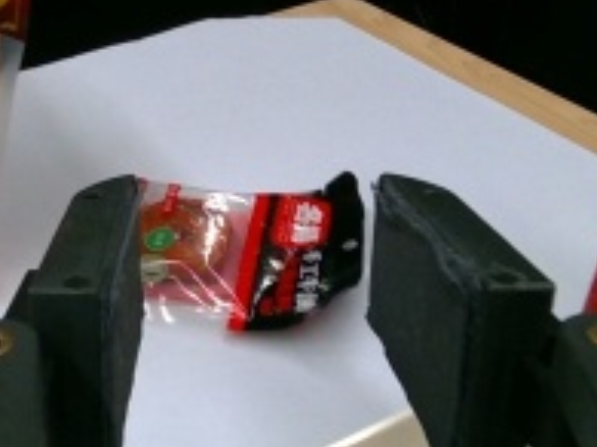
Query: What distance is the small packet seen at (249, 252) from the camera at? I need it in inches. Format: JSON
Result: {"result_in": 14.7}
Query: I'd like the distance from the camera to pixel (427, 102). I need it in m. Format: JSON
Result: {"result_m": 0.529}
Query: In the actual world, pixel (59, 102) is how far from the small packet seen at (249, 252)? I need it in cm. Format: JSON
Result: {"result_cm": 24.6}
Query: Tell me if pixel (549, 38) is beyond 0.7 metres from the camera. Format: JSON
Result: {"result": true}
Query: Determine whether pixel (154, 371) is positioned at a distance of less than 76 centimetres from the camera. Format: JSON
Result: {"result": true}
